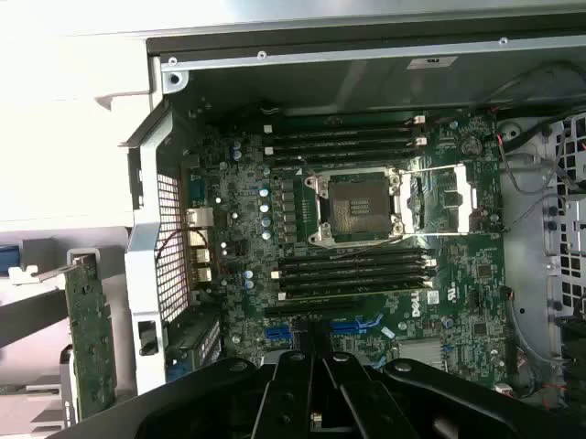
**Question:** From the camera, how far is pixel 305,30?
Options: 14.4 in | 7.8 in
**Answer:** 7.8 in

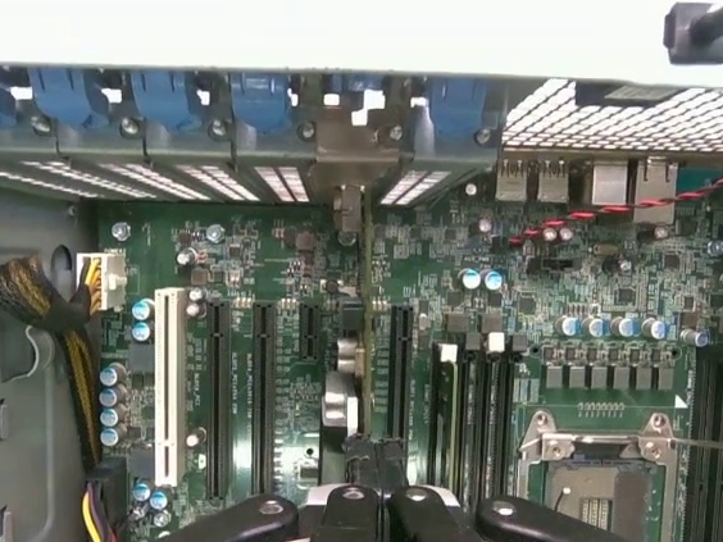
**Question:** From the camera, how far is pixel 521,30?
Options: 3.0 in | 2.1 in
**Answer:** 3.0 in

